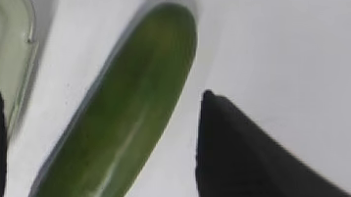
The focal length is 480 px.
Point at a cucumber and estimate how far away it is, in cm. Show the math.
Location: (114, 135)
Edge pixels: (75, 113), (148, 156)
Apparent span = √((148 - 75)² + (156 - 113)²) = 85 px
Physical span ≈ 5.0 cm
Distance from the camera = focal length × physical span / apparent span = 480 × 5.0 / 85 = 28.2 cm
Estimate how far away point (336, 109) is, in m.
0.296
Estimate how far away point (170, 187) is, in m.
0.303
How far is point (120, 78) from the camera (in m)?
0.270
